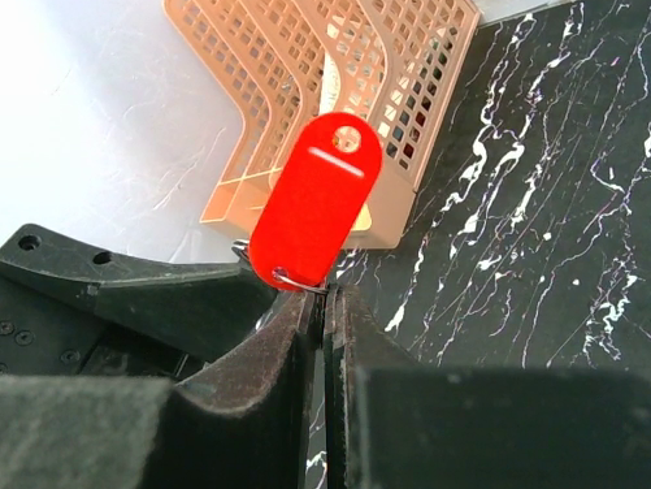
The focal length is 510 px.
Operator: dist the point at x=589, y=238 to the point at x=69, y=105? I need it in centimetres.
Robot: 64.2 centimetres.
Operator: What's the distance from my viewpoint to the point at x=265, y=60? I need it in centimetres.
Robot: 70.1 centimetres.
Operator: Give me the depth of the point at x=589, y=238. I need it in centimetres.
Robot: 35.7 centimetres.
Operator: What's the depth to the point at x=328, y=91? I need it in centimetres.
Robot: 63.0 centimetres.
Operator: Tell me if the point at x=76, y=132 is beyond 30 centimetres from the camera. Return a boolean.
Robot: True
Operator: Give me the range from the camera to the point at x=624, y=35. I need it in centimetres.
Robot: 41.6 centimetres.
